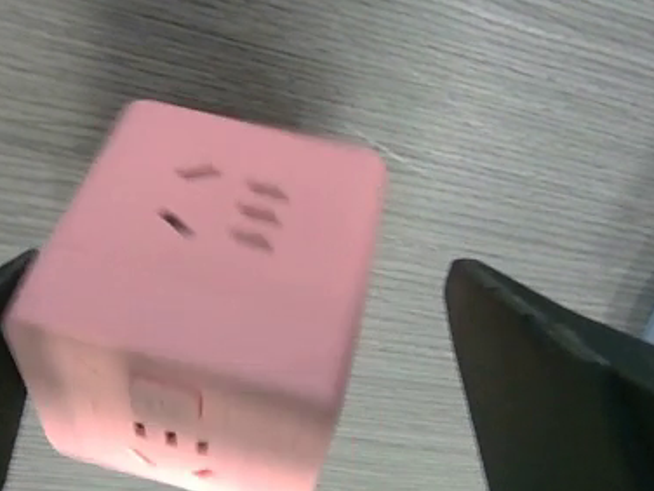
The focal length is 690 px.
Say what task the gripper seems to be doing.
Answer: Picking up or placing a power socket cube
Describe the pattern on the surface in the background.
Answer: Fine grey wood-grain streaks
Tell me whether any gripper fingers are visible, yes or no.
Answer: Yes, dark ones at the edges
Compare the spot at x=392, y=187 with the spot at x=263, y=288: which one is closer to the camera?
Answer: the spot at x=263, y=288
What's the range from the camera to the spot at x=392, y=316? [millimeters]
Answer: around 222 millimetres
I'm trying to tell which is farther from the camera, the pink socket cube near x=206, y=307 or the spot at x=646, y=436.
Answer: the pink socket cube near x=206, y=307
